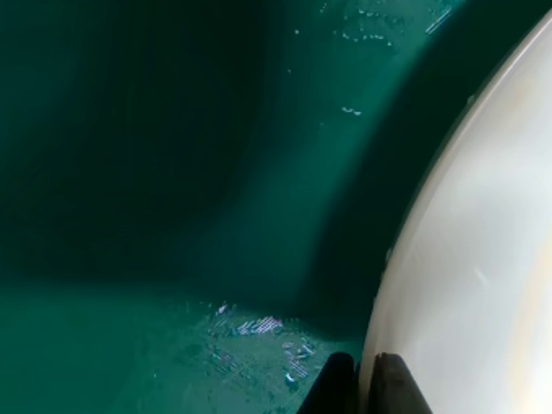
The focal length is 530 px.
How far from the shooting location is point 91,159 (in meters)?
0.09

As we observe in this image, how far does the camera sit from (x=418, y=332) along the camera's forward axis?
0.10m

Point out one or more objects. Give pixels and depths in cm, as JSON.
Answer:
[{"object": "wet tray floor", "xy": [88, 143], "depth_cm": 9.1}]

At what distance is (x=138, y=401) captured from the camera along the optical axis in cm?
11.0

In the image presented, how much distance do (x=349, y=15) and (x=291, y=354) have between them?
65 millimetres

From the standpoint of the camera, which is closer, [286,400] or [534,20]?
[534,20]

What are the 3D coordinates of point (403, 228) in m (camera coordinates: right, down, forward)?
(0.023, 0.004, 0.095)

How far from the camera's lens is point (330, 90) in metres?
0.09

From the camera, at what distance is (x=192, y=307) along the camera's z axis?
10.2 centimetres

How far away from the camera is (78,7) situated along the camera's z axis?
8.4 cm

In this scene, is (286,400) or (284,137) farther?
(286,400)

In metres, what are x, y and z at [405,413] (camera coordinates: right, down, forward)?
(0.017, 0.027, 0.069)

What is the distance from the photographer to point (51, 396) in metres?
0.11

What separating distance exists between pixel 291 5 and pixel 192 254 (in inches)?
1.82

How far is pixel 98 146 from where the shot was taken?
91 millimetres

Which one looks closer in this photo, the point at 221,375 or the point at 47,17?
the point at 47,17

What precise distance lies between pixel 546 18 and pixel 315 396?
70mm
